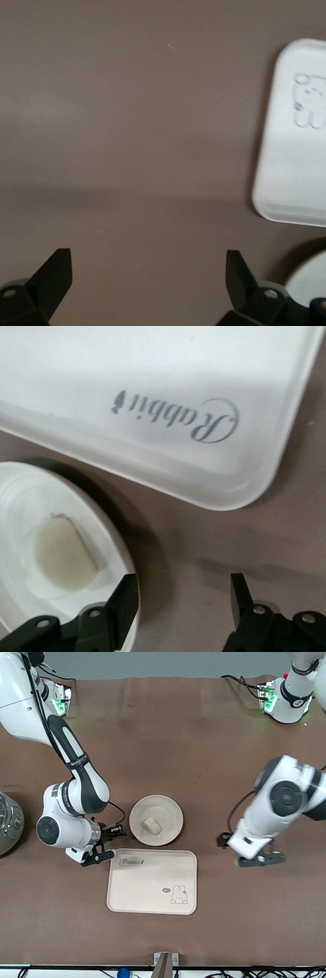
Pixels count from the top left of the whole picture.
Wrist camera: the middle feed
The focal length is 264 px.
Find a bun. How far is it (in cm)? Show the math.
Pixel: (60, 561)
Endpoints: (35, 527), (71, 593)
Span in pixels = sqrt((71 - 35)^2 + (593 - 527)^2) = 75 px
Actual span ≈ 6.4 cm
Depth = focal length * actual span / span in pixels = 264 * 6.4 / 75 = 22.5 cm
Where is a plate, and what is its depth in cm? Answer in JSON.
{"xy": [16, 490], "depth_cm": 22.8}
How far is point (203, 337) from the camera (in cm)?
14.6
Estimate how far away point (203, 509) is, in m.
0.177
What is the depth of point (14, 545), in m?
0.255
